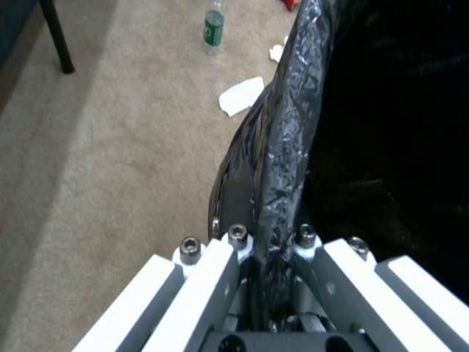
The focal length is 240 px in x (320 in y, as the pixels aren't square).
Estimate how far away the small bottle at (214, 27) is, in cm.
70.7
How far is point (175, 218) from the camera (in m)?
0.52
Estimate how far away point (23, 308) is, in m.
0.39
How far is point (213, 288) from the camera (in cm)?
7.4
